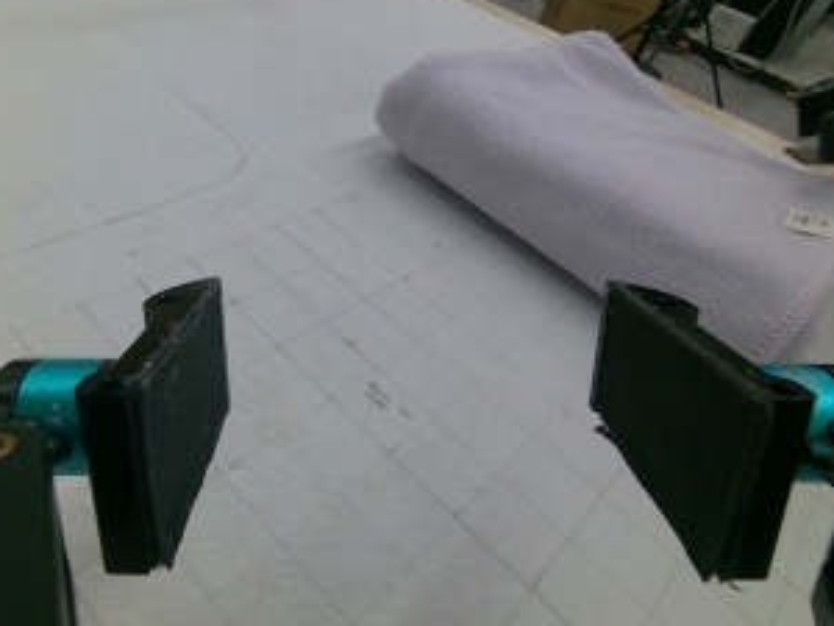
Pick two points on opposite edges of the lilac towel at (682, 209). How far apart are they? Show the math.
Actual size ≈ 17.3 cm
Endpoints: (423, 61), (829, 294)
Size in the image = √((829 - 423)² + (294 - 61)²) = 468 px
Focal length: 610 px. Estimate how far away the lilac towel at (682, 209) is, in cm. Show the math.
Depth = focal length × actual size / size in the image = 610 × 17.3 / 468 = 22.5 cm
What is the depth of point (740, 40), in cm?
284.5
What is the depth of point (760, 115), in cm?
249.3
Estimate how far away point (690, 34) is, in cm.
285.8
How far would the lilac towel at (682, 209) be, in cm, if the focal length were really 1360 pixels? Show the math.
Depth = focal length × actual size / size in the image = 1360 × 17.3 / 468 = 50.3 cm
